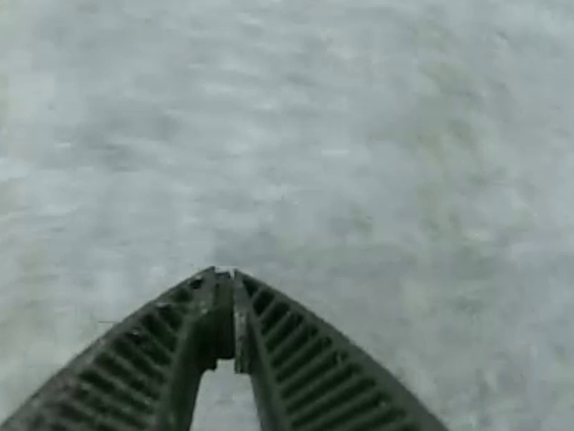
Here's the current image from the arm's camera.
Is the camera more than 36 cm away from point <175, 224>?
(1) Yes (2) No
(2)
I want to know how far point <128, 46> is from point <425, 211>.
(1) 10 cm (2) 16 cm
(1)
From the camera's point of view, is point <425, 211> more than 30 cm away?
(1) No (2) Yes
(1)
Checking: how far is point <128, 46> from my camera right now?
(1) 4 cm (2) 39 cm (3) 18 cm (4) 8 cm
(3)
is point <179, 265> closer than 40 cm to the camera
(1) No (2) Yes
(2)
What distance separates point <297, 142> from the camera?
(1) 5 cm (2) 38 cm (3) 19 cm (4) 9 cm
(3)
If I'm looking through this camera, how far away is point <309, 125>?
(1) 10 cm (2) 36 cm (3) 67 cm (4) 19 cm
(4)
